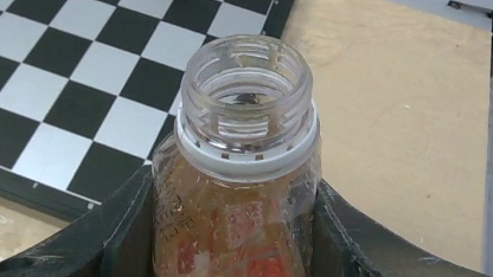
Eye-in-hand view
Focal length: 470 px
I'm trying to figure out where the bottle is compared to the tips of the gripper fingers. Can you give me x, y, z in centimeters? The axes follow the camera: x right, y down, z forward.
(0.2, -0.6, -3.0)
